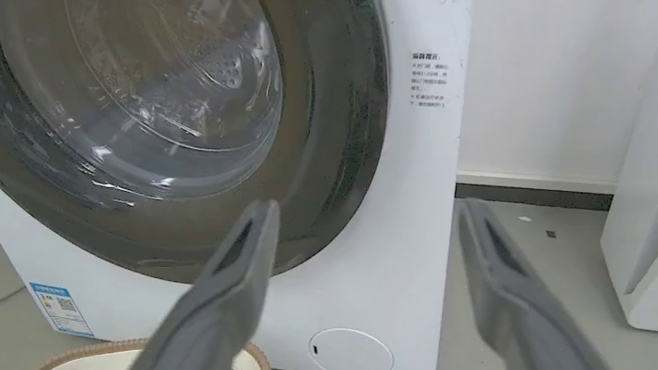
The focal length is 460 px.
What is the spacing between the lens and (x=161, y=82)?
502mm

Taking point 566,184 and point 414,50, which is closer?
point 414,50

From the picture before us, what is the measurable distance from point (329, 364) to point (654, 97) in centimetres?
60.4

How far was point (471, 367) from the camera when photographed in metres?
0.676

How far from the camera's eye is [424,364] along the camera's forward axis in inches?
23.00

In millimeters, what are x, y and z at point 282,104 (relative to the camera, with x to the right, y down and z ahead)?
(-40, -71, 402)

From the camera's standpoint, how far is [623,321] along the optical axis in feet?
2.352

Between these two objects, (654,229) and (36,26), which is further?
(654,229)

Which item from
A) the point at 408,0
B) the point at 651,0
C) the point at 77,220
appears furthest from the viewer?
the point at 651,0

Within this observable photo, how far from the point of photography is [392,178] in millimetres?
437

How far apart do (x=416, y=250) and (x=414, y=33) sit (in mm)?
227

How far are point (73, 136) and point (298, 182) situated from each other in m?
0.287

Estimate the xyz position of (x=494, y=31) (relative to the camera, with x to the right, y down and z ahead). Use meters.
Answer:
(0.305, -0.285, 0.822)

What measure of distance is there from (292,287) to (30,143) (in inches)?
13.15

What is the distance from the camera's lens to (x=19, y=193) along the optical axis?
1.769 feet

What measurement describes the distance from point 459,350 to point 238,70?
535mm

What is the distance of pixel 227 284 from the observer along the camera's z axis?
87 millimetres

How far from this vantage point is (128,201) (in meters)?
0.527

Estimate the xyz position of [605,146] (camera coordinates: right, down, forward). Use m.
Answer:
(0.552, -0.077, 0.872)

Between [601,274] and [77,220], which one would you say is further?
[601,274]

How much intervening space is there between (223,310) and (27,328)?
929 mm

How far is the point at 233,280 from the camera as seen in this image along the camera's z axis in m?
0.087

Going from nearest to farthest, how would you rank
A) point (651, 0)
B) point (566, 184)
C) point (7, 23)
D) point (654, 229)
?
point (7, 23)
point (654, 229)
point (651, 0)
point (566, 184)
